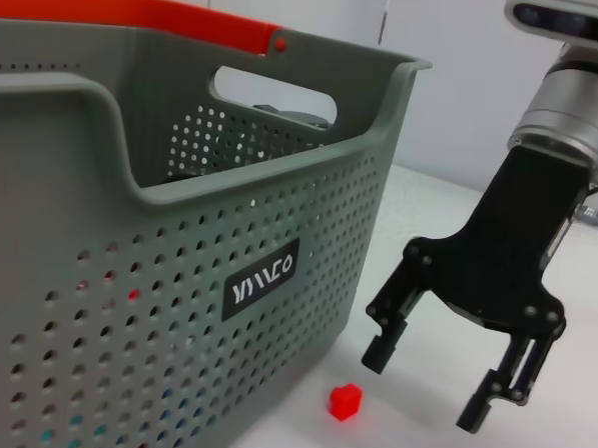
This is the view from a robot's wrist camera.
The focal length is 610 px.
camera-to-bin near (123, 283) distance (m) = 0.195
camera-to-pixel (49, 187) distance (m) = 0.158
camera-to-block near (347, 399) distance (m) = 0.348
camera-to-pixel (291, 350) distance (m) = 0.333
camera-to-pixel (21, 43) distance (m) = 0.405
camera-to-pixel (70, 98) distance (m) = 0.148
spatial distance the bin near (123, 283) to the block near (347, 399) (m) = 0.192
